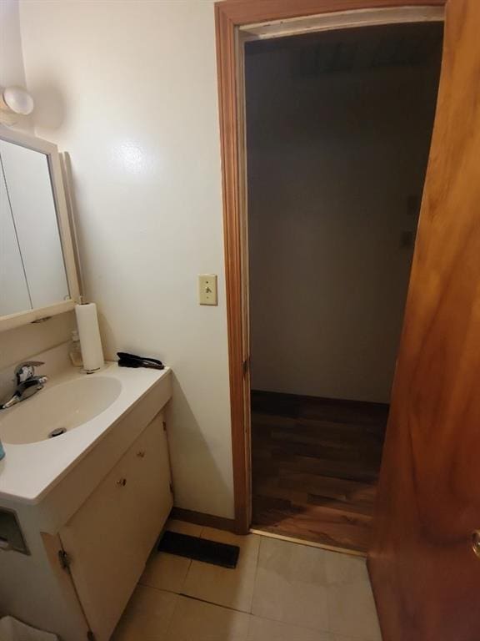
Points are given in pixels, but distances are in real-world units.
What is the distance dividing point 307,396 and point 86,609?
1946mm

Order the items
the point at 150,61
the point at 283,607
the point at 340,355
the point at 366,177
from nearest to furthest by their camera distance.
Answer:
the point at 150,61 → the point at 283,607 → the point at 366,177 → the point at 340,355

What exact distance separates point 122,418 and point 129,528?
0.48 meters

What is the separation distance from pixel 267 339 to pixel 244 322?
133 centimetres

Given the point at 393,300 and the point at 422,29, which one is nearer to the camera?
the point at 422,29

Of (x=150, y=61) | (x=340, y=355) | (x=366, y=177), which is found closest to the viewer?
(x=150, y=61)

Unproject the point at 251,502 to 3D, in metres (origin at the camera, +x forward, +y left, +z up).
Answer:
(1.42, -0.06, -0.94)

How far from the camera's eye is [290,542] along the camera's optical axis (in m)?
1.36

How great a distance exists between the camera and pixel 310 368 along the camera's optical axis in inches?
93.8

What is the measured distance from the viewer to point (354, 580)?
47.4 inches

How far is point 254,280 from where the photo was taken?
2.30m

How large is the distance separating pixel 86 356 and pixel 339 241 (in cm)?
181

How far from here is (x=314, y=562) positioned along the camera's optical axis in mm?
1269

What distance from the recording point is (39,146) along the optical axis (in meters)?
1.00

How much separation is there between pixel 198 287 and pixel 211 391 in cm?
46

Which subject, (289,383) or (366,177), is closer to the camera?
(366,177)

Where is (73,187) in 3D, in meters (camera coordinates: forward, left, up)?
(1.12, 0.67, 0.54)

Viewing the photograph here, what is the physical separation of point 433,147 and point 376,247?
1.32 metres

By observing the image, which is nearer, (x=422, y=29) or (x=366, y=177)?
(x=422, y=29)

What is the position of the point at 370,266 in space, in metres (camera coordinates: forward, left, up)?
(2.05, -0.96, 0.40)

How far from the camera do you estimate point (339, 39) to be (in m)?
1.37

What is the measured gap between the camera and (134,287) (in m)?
1.17

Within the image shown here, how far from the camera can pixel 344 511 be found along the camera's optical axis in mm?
1494
